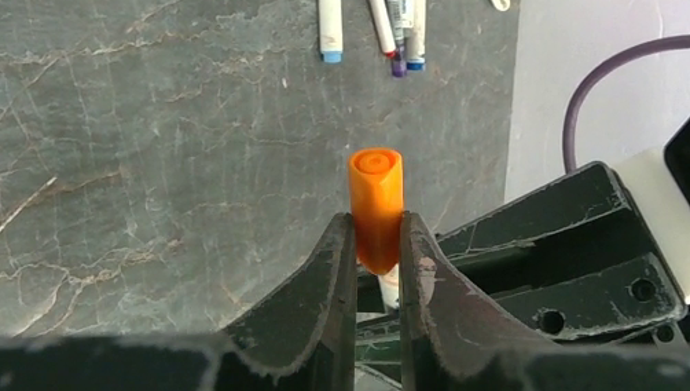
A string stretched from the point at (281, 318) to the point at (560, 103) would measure 28.1 inches.
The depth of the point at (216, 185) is 11.5 inches.
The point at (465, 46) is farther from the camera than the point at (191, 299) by 10.9 inches.
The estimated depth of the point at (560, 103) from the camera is 28.7 inches.
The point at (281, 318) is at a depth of 3.4 inches.
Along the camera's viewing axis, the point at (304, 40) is 13.3 inches out.
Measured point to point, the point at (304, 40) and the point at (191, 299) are 6.1 inches apart.
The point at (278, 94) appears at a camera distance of 12.8 inches.
